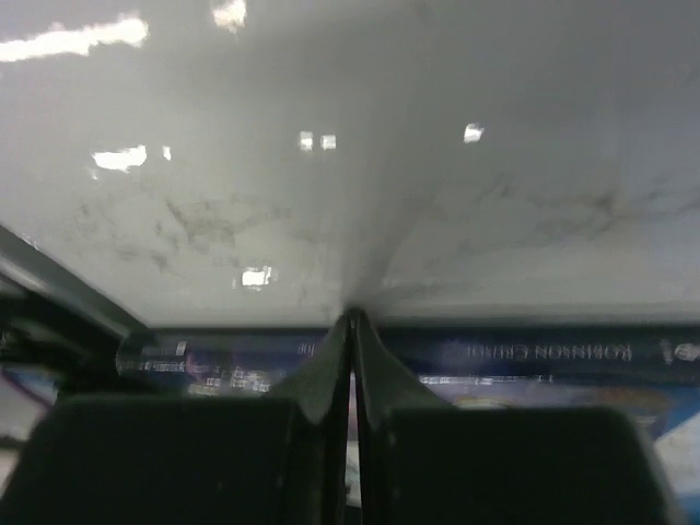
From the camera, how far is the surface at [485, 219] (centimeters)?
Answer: Approximately 10 cm.
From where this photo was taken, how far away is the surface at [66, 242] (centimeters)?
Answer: Somewhere near 13 cm.
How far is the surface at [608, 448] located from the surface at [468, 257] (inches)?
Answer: roughly 3 in
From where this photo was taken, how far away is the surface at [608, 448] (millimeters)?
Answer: Estimated at 32 mm.
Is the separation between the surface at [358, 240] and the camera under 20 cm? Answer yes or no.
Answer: Yes.
